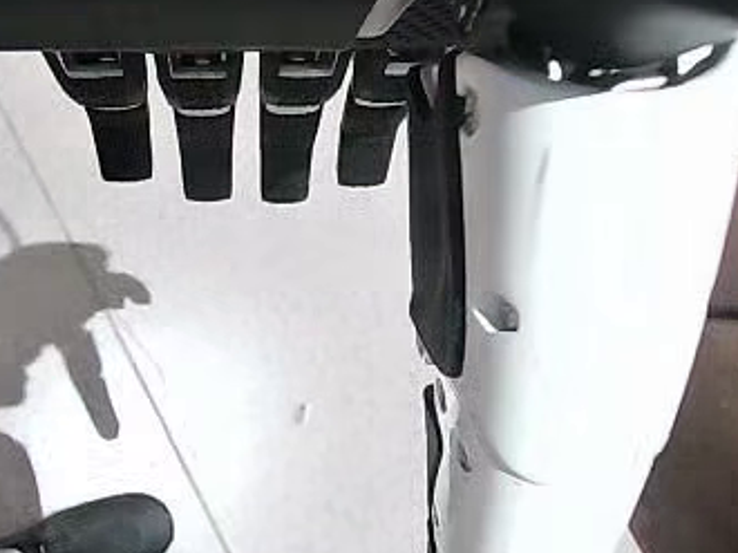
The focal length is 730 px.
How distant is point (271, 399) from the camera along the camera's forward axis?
0.605 metres

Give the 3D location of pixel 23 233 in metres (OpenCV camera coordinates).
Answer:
(-0.272, -0.033, 0.536)

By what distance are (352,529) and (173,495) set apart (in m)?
0.154

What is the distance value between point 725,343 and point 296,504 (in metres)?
0.764

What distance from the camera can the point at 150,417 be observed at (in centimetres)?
56.4

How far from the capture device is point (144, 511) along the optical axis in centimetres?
54.9

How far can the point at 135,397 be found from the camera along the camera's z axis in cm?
56.0

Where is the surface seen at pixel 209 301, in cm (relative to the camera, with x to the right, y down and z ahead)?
(-13.3, 2.1, 59.1)

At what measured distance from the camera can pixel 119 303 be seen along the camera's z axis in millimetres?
561

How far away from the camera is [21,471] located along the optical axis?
1.714 feet

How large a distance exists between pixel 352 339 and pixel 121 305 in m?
0.200

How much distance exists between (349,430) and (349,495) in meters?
0.053

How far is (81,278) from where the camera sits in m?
0.551

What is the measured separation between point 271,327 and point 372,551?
205 mm

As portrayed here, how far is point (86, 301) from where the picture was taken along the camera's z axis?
0.551 m

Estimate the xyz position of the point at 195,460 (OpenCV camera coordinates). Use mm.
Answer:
(-140, 148, 576)

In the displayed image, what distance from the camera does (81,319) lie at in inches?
21.57
